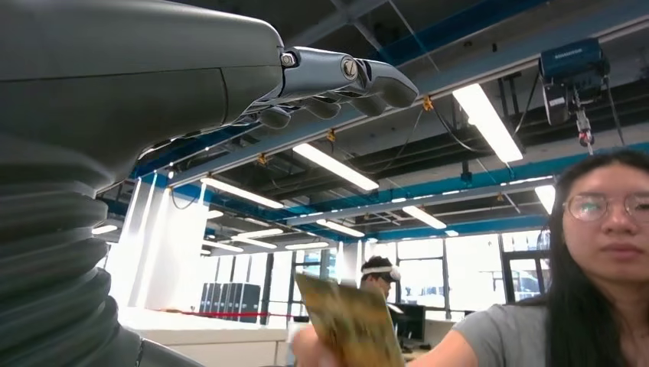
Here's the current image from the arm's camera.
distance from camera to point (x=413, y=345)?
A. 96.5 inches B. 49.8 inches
A

